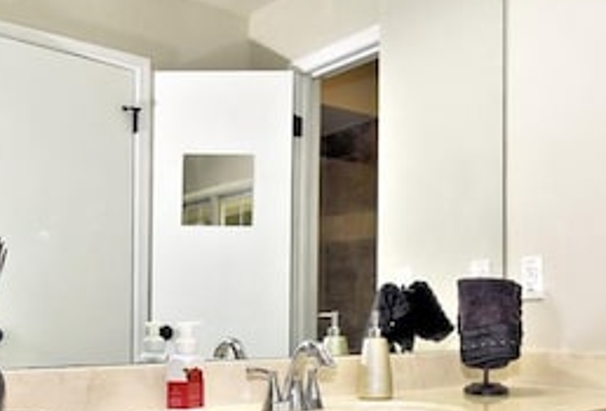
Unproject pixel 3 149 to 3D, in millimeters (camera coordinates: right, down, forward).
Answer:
(-588, -103, 1677)

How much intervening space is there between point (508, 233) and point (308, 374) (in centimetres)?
89

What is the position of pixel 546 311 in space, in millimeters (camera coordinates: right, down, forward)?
(724, 313, 2171)

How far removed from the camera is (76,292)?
5.56 ft

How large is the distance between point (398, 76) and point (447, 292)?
0.67 m

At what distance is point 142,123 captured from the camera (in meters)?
1.85

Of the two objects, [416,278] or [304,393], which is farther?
[416,278]

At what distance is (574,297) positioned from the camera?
208cm

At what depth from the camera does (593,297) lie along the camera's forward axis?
79.7 inches

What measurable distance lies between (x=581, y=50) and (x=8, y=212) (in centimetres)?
153

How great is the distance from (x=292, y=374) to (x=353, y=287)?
45cm

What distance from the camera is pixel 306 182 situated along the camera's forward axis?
6.98 ft

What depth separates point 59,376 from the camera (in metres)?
1.57

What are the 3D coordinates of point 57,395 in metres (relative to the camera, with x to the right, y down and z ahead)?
(-0.47, 0.38, 1.56)

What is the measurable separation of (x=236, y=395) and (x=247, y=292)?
277 mm

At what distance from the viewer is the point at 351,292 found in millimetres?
2144

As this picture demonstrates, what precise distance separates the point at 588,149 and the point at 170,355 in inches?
49.4

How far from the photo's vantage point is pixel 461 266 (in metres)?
2.34

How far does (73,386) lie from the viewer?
158 cm

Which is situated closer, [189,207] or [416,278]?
[189,207]
